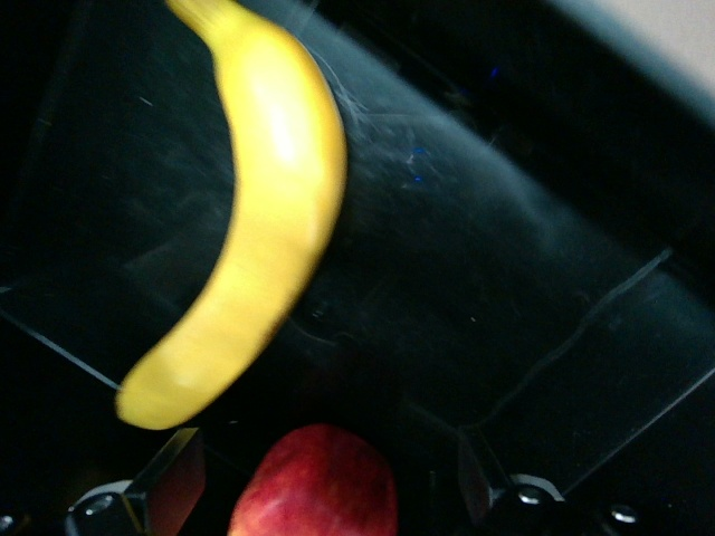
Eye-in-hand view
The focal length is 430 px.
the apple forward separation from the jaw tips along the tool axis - 0.5 cm.
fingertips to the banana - 8.3 cm.
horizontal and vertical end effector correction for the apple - 0.8 cm left, 2.3 cm down.
